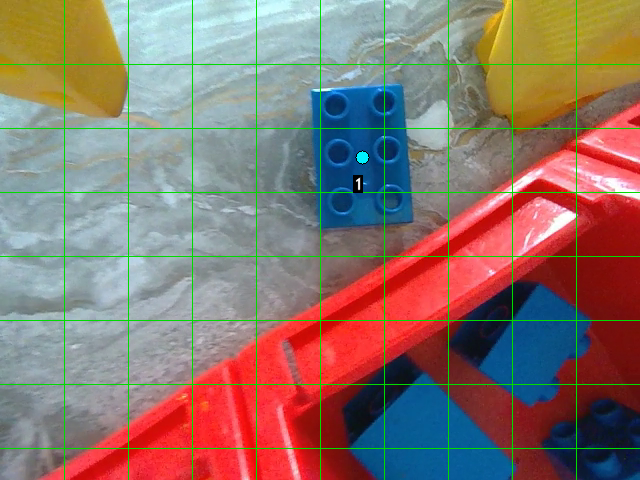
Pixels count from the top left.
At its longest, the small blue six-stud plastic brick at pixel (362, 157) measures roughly 4.7 cm.
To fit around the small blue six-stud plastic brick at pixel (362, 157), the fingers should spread 3.1 cm.
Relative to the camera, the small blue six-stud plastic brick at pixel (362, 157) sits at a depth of 13.1 cm.
